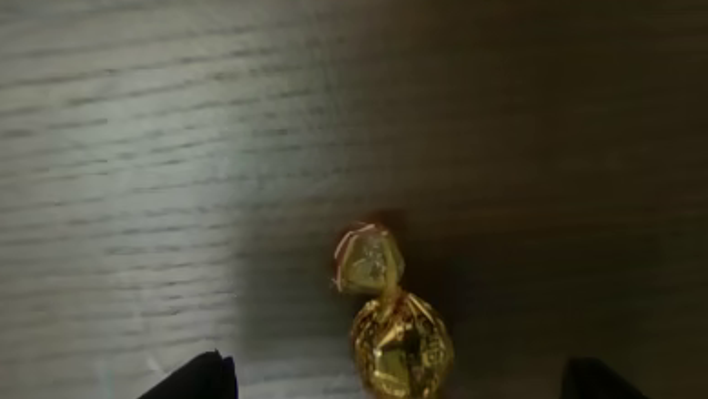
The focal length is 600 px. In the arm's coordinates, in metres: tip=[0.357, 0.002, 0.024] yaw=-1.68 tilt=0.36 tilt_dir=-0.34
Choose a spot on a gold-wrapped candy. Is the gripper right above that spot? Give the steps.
Gold-wrapped candy: at (395, 343)
Spot straight below the gripper: (398, 302)
Offset right in the picture ≈ 0.000 m
Offset up in the picture ≈ -0.008 m
Picture right, in the arm's axes = (cos(yaw), sin(yaw)) = (cos(-1.68), sin(-1.68)) = (-0.109, -0.994)
Picture up, in the arm's axes = (-sin(yaw), cos(yaw)) = (0.994, -0.109)
Move = offset right × picture right + offset up × picture up = 0.000 × (-0.109, -0.994) + (-0.008) × (0.994, -0.109) = (-0.008, 0.001) m
New position = tip + move = (0.357, 0.002) + (-0.008, 0.001) = (0.349, 0.003) m
Distance to move = √((-0.008)² + 0.001²) = 0.008 m
Lined up (within 0.02 m)? 0.008 < 0.02, so yes
